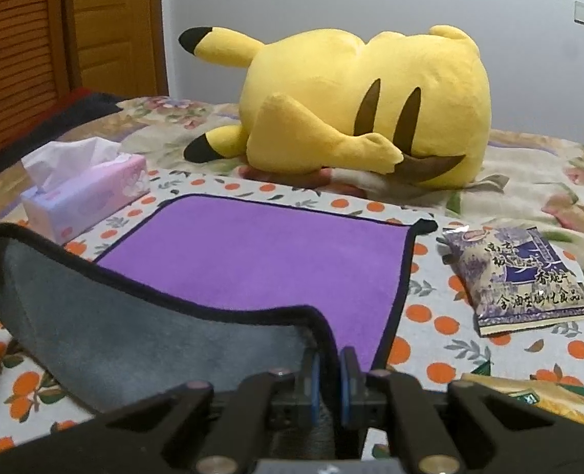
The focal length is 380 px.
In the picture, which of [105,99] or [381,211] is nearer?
[381,211]

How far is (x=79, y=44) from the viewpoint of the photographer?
4.287ft

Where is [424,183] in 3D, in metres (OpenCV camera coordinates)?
(0.180, -0.076, 0.497)

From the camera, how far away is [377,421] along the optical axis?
0.282 ft

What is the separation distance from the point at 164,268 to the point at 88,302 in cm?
15.2

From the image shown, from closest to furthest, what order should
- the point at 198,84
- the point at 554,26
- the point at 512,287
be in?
the point at 512,287
the point at 554,26
the point at 198,84

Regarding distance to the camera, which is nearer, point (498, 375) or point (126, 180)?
point (498, 375)

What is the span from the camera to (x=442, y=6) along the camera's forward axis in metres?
1.204

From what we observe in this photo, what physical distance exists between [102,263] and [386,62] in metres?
0.434

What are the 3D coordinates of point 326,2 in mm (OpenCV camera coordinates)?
(119, -1001, 1385)

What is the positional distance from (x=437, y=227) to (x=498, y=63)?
1.246 meters

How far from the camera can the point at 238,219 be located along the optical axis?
416 millimetres

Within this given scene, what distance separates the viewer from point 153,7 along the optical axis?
1.602 metres

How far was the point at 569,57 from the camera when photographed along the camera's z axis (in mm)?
1055

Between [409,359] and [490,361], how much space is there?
0.060 m

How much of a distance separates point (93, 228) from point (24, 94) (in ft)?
2.113

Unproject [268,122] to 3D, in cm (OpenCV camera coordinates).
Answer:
(-3.1, -14.6, 46.7)

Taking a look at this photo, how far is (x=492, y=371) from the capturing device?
22.4cm

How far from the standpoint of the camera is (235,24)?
1596 mm

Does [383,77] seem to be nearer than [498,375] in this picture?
No

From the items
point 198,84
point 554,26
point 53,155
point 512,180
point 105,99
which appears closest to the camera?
point 53,155

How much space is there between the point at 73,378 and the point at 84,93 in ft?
3.044

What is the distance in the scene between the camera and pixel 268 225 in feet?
1.313
